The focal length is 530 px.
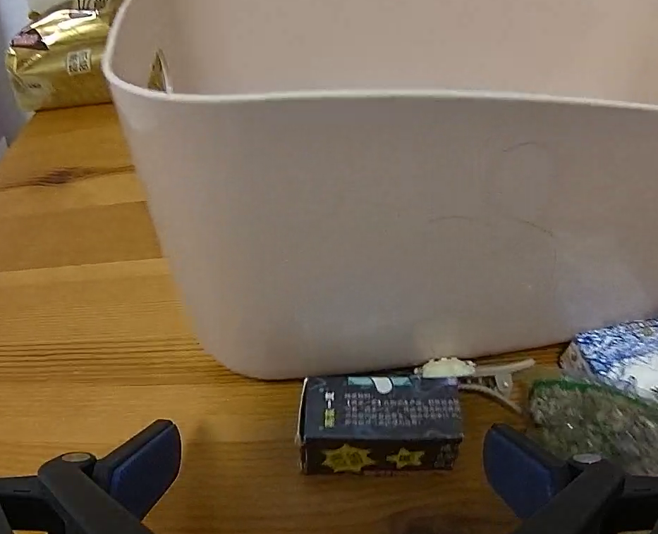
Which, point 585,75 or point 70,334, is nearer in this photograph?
point 70,334

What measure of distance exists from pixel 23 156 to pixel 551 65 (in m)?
0.36

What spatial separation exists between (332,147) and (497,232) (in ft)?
0.17

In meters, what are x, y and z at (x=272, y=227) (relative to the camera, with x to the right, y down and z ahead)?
(-0.014, -0.009, 0.126)

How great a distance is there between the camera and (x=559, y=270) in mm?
152

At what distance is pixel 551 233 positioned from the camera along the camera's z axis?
138mm

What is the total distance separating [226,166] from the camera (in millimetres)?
113

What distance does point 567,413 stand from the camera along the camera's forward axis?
150mm

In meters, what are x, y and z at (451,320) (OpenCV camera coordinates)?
(0.039, 0.017, 0.164)

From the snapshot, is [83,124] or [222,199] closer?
[222,199]

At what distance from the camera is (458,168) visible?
0.12 meters

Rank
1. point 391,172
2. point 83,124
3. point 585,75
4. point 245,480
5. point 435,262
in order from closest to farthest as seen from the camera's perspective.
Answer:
point 391,172 → point 435,262 → point 245,480 → point 585,75 → point 83,124

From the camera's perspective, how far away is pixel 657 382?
16.4cm

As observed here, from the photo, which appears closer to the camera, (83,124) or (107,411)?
(107,411)

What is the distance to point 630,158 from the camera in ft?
0.39

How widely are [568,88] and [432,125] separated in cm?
27.5

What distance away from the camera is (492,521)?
0.501 feet

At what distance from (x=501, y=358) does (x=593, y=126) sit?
10.9 centimetres

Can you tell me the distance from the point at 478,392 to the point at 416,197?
9.8 centimetres

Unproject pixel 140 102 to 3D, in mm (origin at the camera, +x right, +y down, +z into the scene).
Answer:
(-41, -36, 106)

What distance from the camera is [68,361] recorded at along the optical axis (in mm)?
198

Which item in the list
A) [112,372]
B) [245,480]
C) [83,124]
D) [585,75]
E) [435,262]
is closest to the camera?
[435,262]
